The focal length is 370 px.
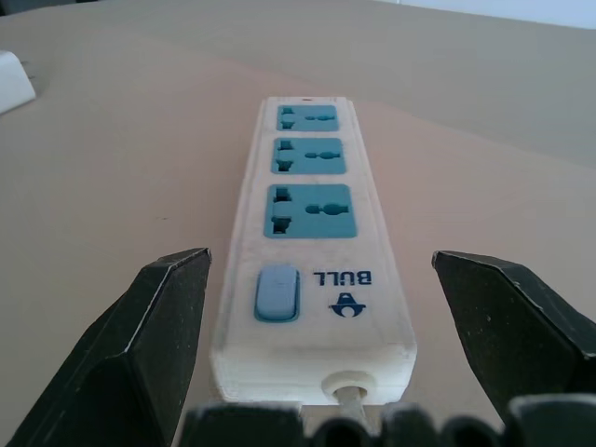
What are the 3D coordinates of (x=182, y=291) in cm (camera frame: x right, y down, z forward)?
(-2.6, 1.6, 8.7)

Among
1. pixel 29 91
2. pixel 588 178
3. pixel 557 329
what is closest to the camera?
pixel 557 329

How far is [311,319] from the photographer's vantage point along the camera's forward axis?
0.094 meters

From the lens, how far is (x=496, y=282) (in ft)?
0.251

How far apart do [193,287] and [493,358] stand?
0.072 meters

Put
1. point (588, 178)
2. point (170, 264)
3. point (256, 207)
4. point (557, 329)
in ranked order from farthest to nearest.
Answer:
1. point (588, 178)
2. point (256, 207)
3. point (170, 264)
4. point (557, 329)

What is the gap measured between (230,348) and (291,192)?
0.211 feet

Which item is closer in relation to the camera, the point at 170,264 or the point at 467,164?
the point at 170,264

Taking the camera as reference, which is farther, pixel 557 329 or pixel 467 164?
pixel 467 164

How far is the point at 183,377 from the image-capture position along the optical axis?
0.083m

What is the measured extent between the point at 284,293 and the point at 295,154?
0.075 meters

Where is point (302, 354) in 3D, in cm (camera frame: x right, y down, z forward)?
(0.2, 3.2, 8.8)

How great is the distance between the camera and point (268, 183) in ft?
0.458

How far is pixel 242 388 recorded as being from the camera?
93mm

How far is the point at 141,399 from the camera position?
61mm

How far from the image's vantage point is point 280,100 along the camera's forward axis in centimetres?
20.8

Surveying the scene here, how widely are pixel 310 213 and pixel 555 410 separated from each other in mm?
86

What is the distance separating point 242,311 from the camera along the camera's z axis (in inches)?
3.72

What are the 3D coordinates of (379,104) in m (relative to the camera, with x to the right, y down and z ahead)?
(0.069, -0.095, 0.293)

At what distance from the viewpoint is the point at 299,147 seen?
0.523 feet

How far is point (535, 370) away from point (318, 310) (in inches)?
1.92

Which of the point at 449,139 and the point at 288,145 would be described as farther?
the point at 449,139

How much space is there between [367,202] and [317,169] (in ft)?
0.089
